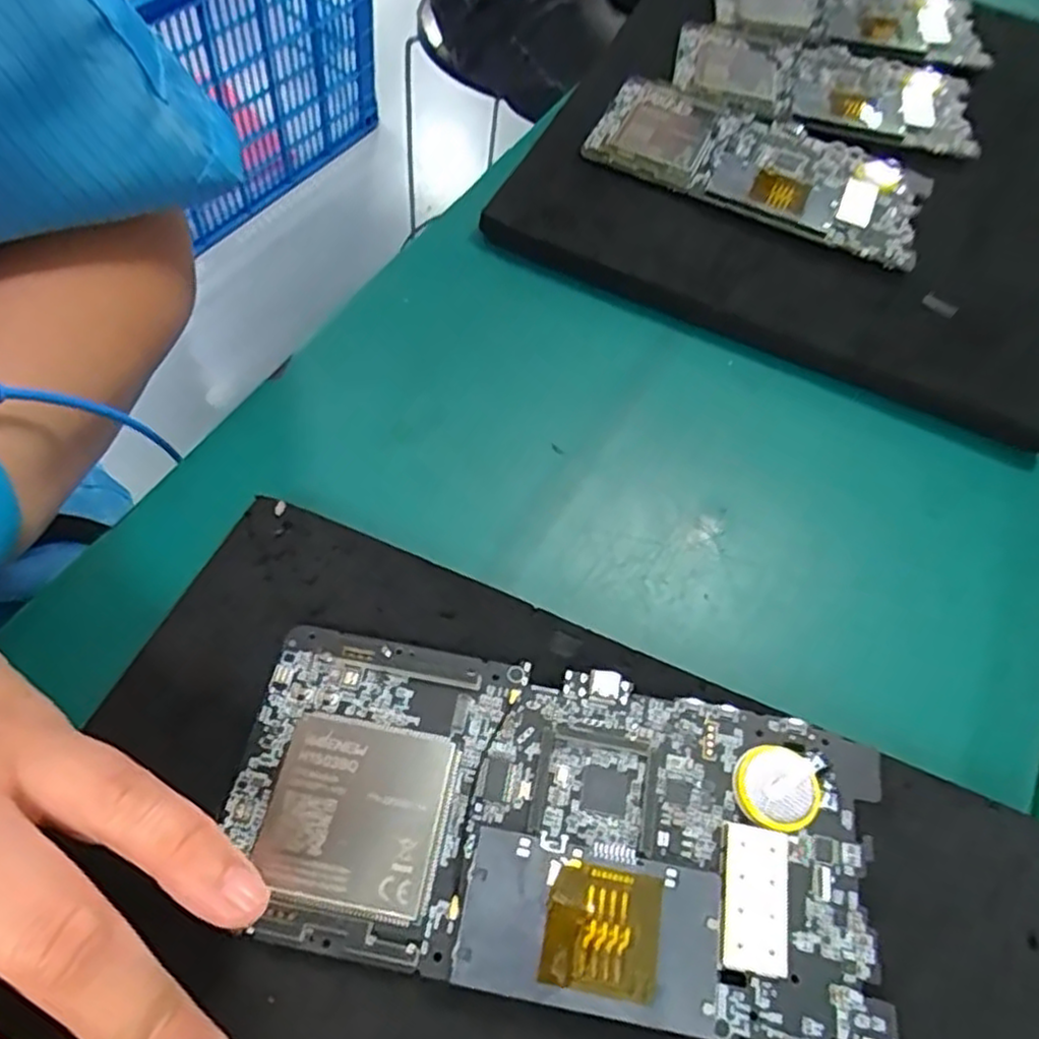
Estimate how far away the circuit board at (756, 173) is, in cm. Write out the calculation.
Opposite edges: (601, 116), (914, 231)
Real span ≈ 14.8 cm
Span in the image = √((914 - 601)² + (231 - 116)²) = 333 px
Focal length ≈ 720 px
Depth = focal length · real span / span in the image = 720 · 14.8 / 333 = 32.0 cm
